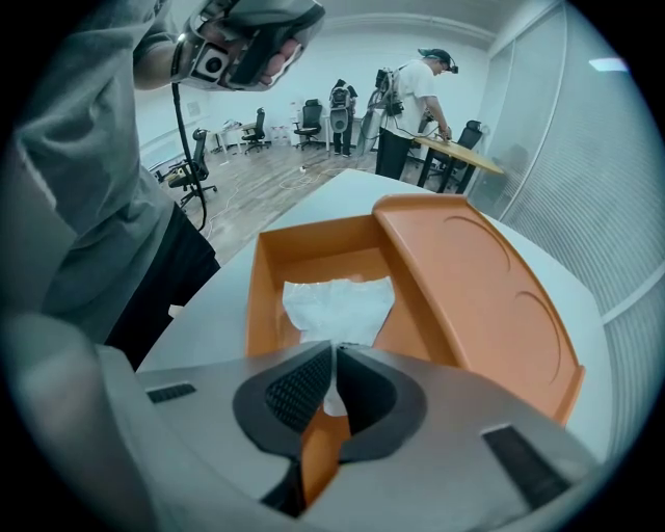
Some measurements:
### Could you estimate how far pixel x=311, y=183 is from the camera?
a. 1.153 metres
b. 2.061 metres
b

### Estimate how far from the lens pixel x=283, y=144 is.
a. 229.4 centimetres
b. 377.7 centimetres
b

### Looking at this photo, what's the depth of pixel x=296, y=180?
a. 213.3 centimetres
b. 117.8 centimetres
a

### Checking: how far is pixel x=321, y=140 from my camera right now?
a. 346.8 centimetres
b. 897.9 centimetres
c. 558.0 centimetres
a

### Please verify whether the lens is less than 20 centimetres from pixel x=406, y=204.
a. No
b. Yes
b

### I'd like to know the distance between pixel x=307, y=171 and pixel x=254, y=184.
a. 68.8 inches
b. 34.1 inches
b

